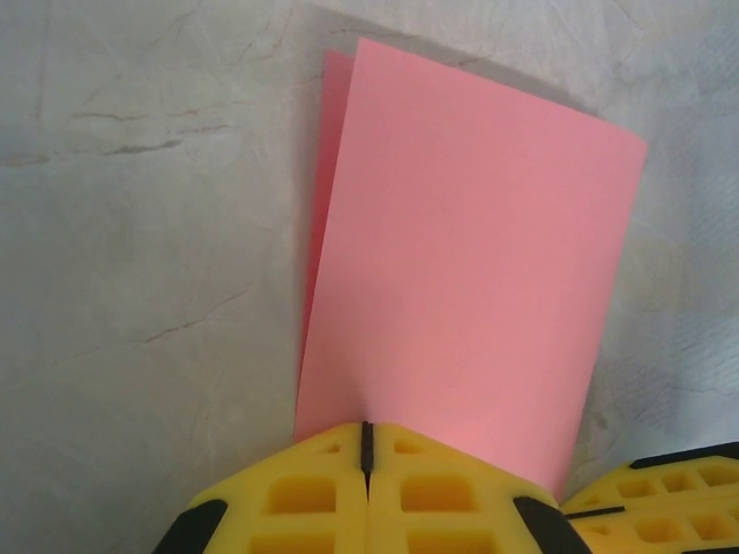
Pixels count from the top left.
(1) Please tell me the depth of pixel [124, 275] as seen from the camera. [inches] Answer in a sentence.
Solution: I'd estimate 2.8 inches.
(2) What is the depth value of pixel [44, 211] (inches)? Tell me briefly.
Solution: 2.6 inches or so.
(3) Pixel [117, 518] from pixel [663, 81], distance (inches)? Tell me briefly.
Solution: Best guess: 7.0 inches.
